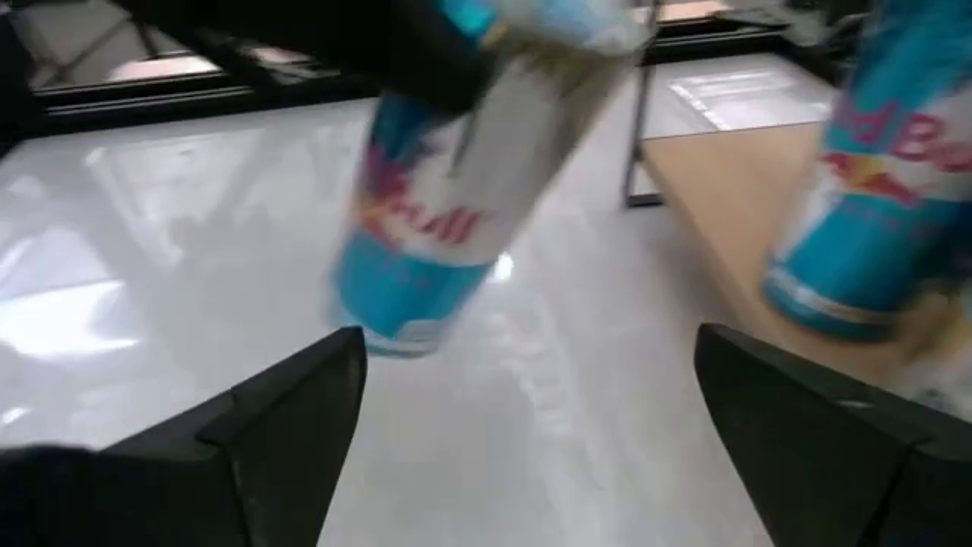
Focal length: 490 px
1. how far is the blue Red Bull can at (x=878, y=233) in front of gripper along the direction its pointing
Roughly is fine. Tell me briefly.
47 millimetres more.
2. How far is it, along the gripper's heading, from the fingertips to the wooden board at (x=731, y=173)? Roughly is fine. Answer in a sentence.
I'd say 168 millimetres.
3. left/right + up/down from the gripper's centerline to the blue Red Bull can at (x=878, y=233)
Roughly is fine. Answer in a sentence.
You'd go 110 millimetres to the right and 15 millimetres up.
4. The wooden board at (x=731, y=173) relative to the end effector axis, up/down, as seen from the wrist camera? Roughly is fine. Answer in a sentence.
It's 13 millimetres up.
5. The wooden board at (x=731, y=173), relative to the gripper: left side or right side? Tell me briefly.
Looks like right.
